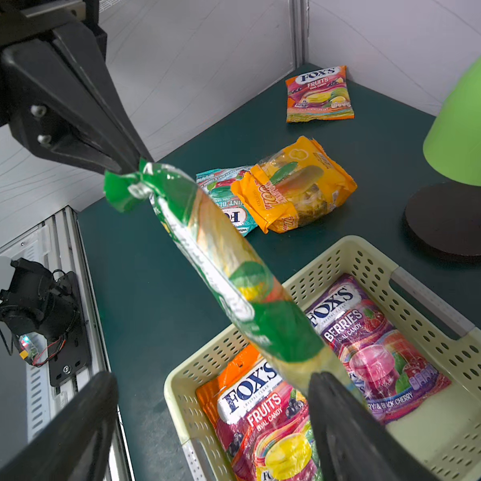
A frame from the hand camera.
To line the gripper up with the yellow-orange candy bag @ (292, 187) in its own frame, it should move 14.0 cm to the right and 4.9 cm down.
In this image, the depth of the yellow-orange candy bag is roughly 45.7 cm.
